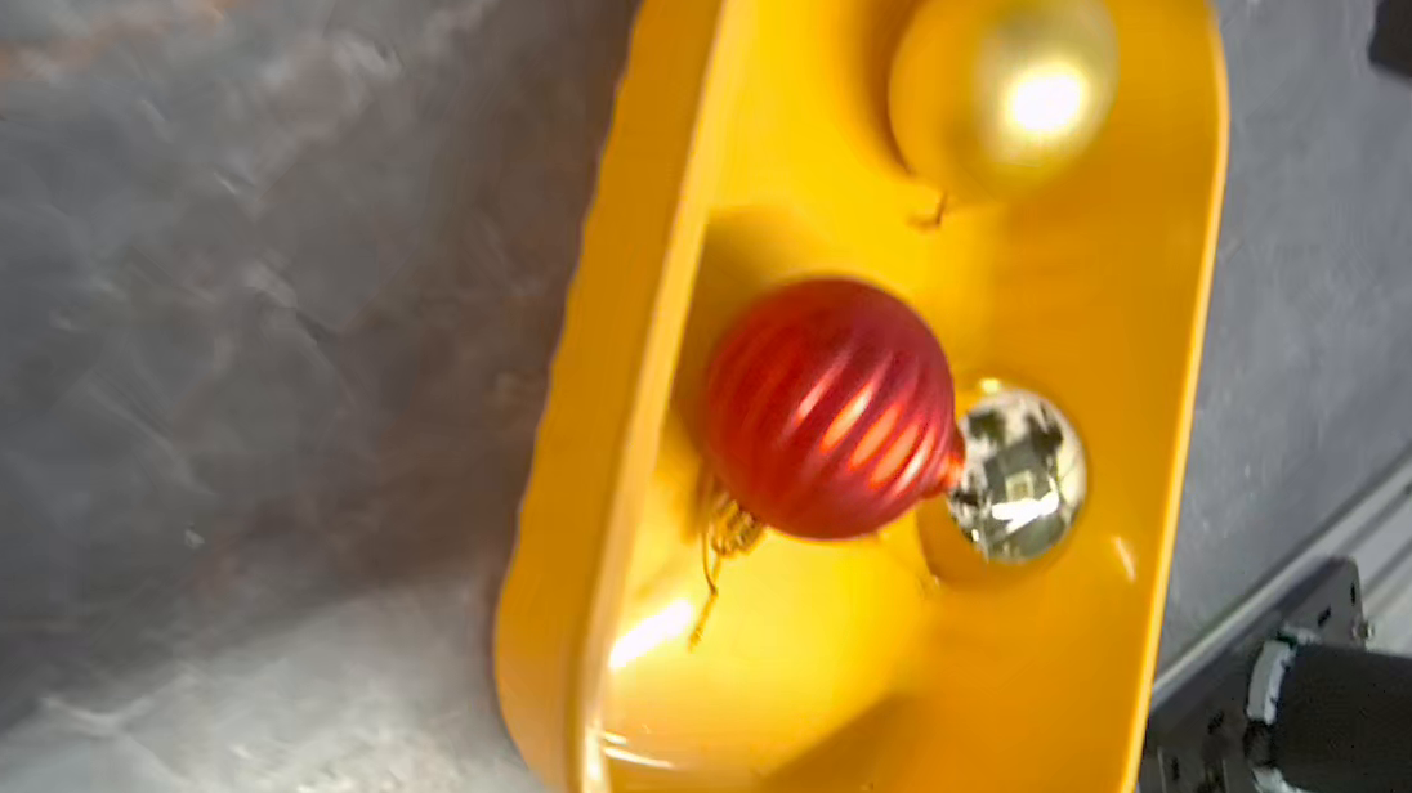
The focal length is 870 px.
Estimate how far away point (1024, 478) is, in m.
0.21
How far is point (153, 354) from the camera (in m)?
0.16
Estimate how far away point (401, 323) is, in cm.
18.3
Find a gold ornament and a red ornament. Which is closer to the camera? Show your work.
Gold ornament: at (1008, 44), depth ≈ 20.9 cm
Red ornament: at (827, 381), depth ≈ 18.2 cm
Comparison: 18.2 < 20.9
Closer: red ornament
